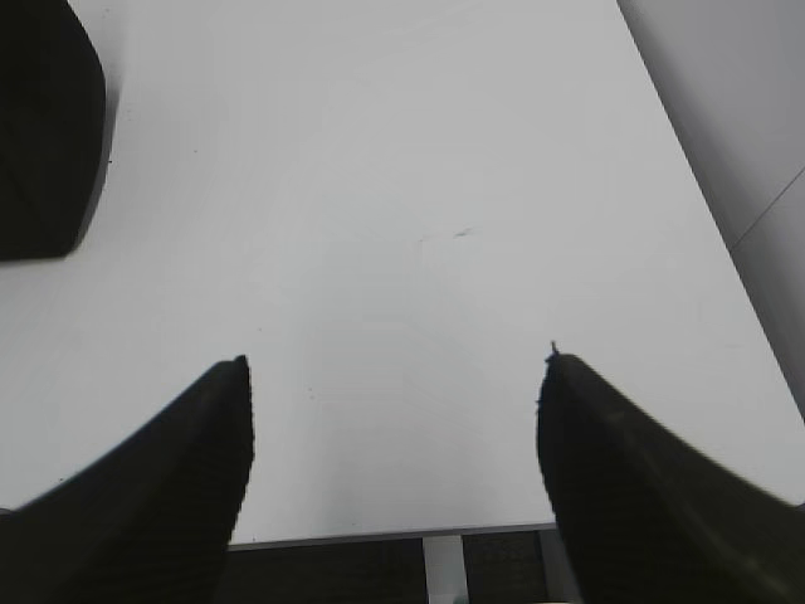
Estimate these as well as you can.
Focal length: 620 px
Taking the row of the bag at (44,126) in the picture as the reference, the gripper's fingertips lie below it.
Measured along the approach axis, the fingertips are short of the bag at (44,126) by 0.249m.
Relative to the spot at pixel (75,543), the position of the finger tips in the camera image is higher.
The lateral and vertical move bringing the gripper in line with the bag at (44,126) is 0.189m left and 0.009m up.
